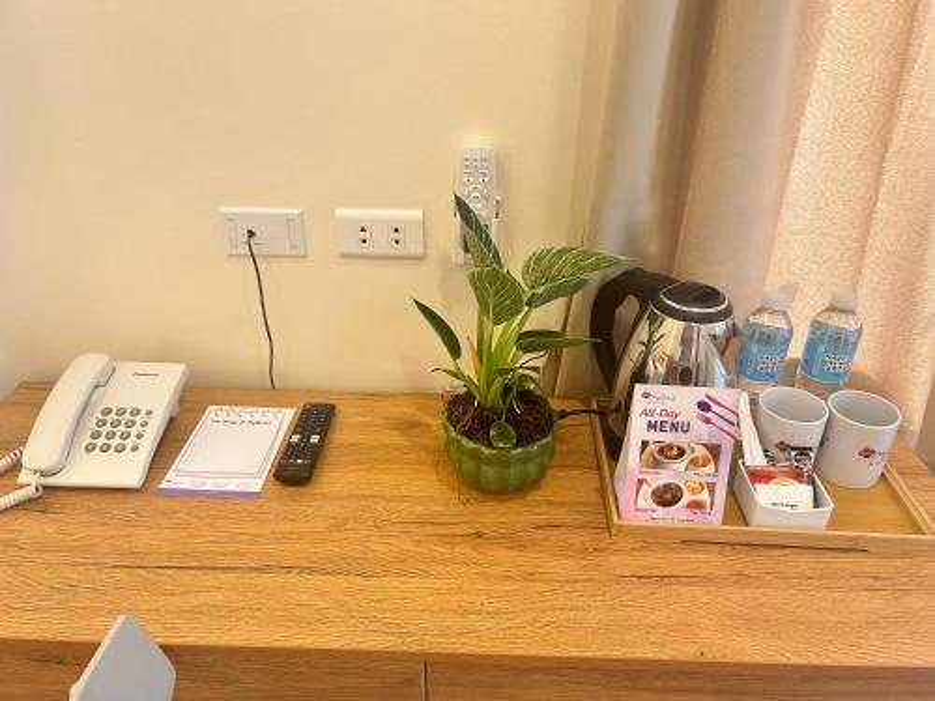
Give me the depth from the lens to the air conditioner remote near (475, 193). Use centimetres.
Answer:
Around 117.3 centimetres
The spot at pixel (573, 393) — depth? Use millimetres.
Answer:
Around 1273 millimetres
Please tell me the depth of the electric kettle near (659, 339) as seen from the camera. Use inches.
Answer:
Around 42.1 inches
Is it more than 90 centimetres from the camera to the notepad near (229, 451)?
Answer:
Yes
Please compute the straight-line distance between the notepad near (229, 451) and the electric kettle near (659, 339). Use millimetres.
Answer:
Around 554 millimetres
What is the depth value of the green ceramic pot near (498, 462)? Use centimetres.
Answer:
Around 107.7 centimetres
